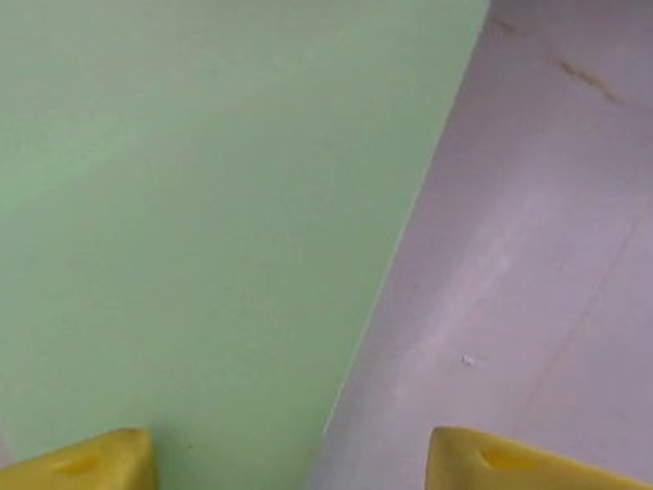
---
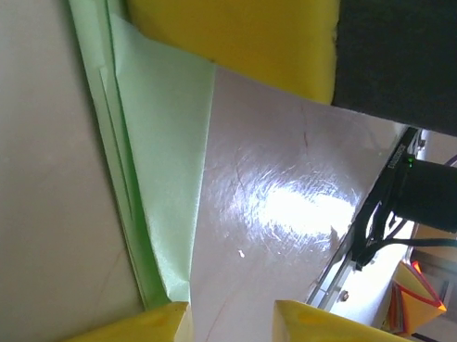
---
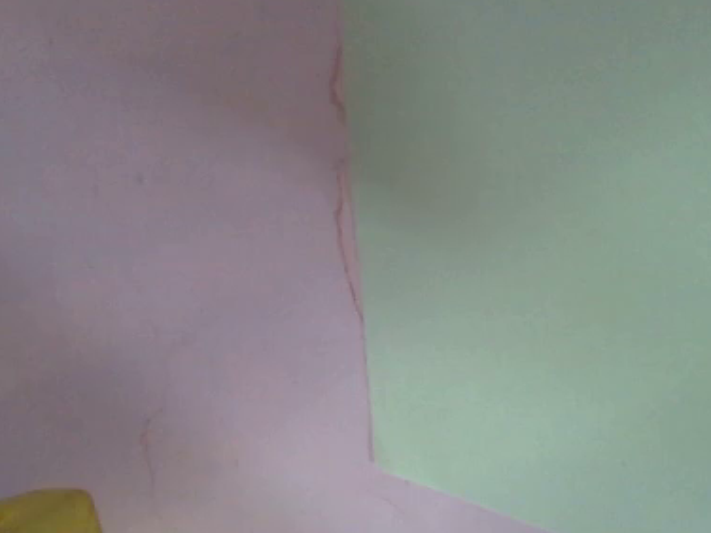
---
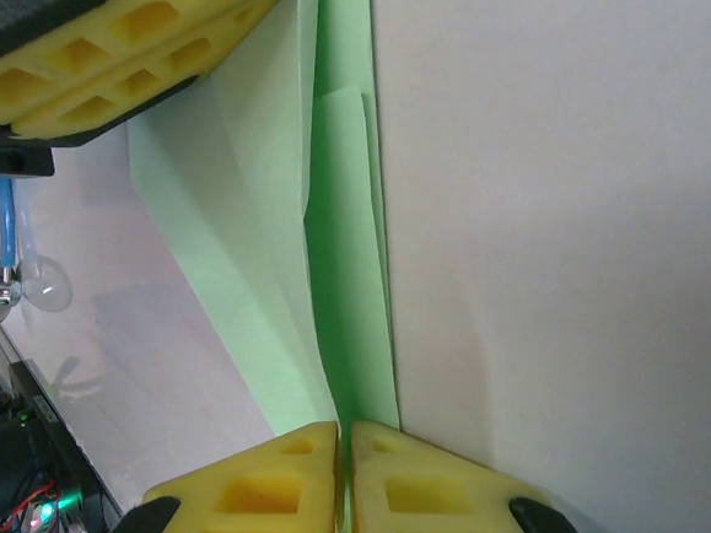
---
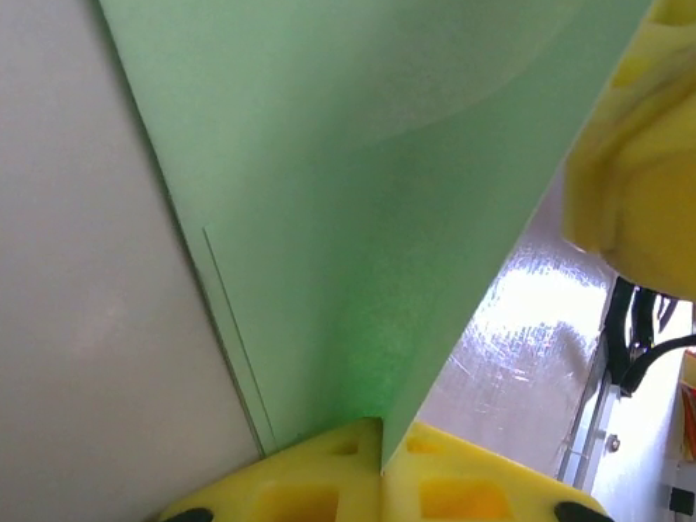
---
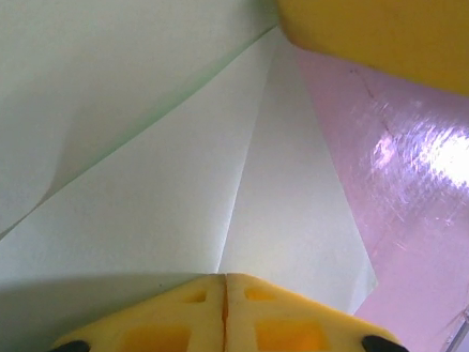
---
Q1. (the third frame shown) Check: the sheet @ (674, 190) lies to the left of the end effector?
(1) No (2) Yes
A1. 1

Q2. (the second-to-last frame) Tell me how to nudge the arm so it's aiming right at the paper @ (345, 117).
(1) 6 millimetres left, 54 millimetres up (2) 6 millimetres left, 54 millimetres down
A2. 1

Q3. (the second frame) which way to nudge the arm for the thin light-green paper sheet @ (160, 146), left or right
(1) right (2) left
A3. 2

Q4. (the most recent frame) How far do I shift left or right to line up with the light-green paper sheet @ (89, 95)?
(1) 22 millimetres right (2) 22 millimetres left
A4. 2

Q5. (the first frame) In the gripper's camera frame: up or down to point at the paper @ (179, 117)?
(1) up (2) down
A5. 1

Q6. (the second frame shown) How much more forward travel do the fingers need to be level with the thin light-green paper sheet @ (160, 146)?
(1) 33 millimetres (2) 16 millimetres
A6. 2

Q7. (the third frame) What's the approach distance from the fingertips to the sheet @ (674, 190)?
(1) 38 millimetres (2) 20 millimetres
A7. 1

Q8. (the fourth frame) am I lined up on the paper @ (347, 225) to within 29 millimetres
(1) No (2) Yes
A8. 1

